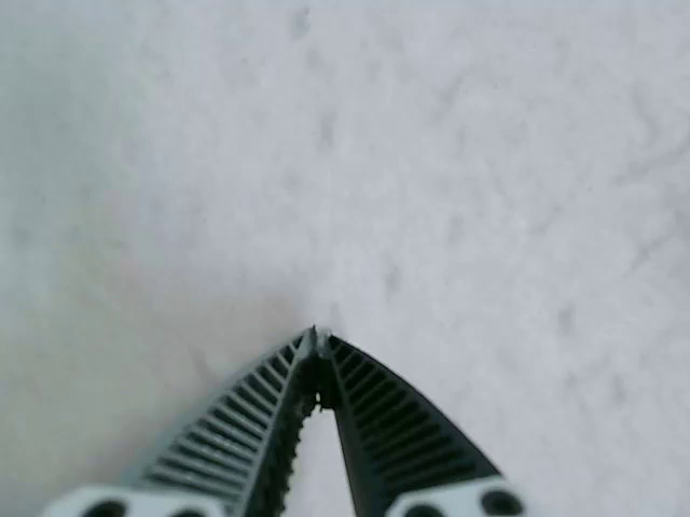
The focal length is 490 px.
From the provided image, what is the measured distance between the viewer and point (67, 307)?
0.140 metres

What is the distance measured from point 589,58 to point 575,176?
3.8 cm

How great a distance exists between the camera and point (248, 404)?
99 mm

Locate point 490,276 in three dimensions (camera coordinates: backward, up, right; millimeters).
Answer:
(-141, -5, 42)

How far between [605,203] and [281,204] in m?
0.095

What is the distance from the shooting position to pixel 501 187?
14.5 cm

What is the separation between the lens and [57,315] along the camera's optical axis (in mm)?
140

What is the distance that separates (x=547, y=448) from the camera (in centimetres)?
13.3

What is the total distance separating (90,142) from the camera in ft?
0.485

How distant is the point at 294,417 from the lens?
104 millimetres

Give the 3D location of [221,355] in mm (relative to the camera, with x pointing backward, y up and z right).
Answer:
(-138, -27, -35)

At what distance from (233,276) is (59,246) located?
52 mm

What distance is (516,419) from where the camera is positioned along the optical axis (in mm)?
135

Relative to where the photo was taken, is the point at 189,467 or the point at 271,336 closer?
the point at 189,467

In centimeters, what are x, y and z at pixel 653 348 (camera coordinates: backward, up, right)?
(-13.7, -2.5, 8.7)

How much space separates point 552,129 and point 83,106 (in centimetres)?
14.3

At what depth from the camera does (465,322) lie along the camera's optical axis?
0.455 feet

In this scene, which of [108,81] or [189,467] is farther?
[108,81]

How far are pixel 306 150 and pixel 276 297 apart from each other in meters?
0.045

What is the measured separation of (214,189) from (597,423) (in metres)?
0.127
